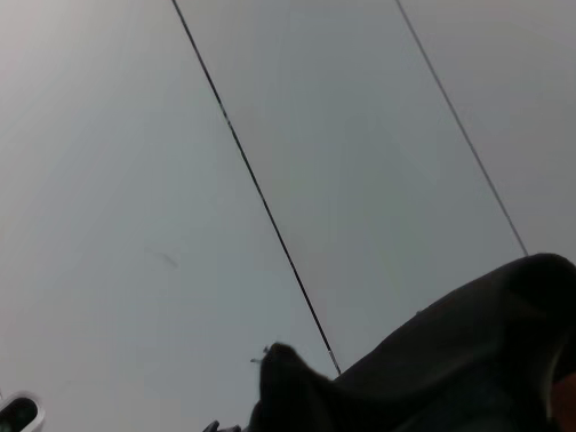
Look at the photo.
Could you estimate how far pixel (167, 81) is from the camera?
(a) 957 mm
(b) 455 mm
(a) 957 mm
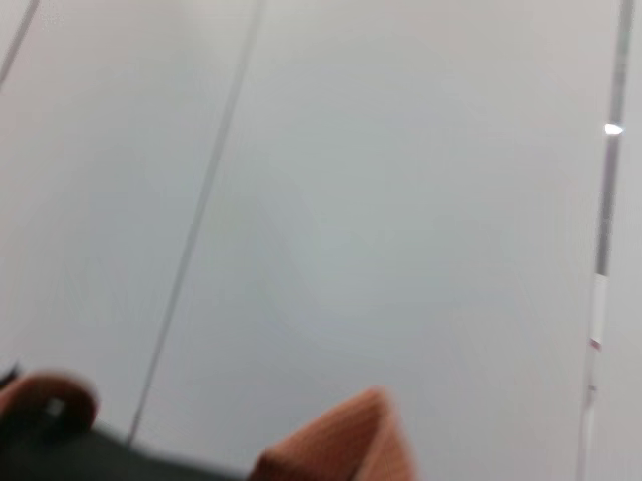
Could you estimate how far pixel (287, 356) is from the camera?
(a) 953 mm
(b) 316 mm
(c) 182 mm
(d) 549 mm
(d) 549 mm
